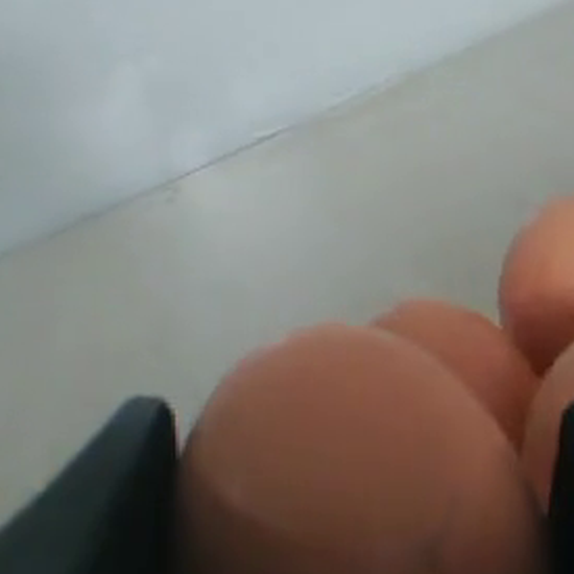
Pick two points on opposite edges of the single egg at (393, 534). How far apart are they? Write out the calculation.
Actual size: about 3.6 cm
Endpoints: (178, 534), (539, 534)
Size in pixels = 539 - 178 = 361 px
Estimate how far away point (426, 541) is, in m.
0.092
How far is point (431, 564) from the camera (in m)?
0.092
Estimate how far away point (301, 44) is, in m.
0.716
